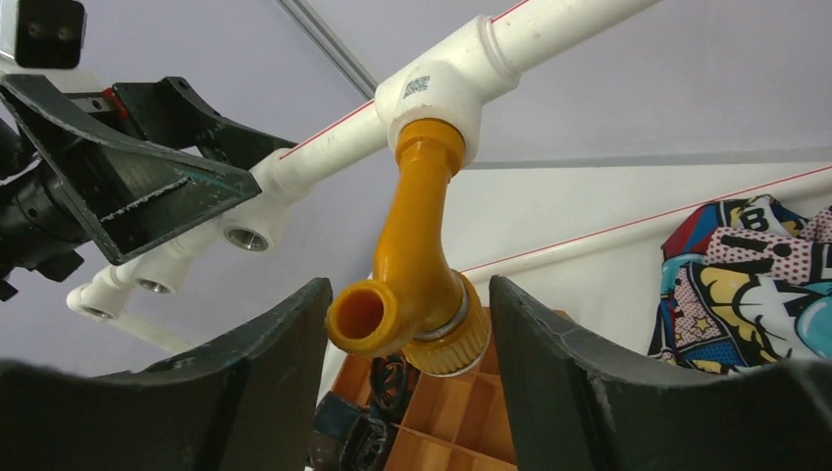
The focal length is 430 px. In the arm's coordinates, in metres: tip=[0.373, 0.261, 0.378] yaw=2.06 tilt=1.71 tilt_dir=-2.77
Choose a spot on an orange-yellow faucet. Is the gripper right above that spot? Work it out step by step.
Orange-yellow faucet: pixel (411, 311)
Where the gripper would land: (409, 284)
Gap right in the image ≈ 0.008 m
Gap up in the image ≈ -0.023 m
Image right, in the arm's axes = (cos(yaw), sin(yaw)) = (cos(2.06), sin(2.06)) = (-0.470, 0.883)
Image up, in the arm's axes = (-sin(yaw), cos(yaw)) = (-0.883, -0.470)
Move = gap right × image right + gap up × image up = 0.008 × (-0.470, 0.883) + (-0.023) × (-0.883, -0.470) = (0.017, 0.018) m
Target = tip + move = (0.373, 0.261) + (0.017, 0.018) = (0.390, 0.279) m
Distance to move = √(0.017² + 0.018²) = 0.025 m
Lined up (within 0.02 m)? 0.025 ≥ 0.02, so no
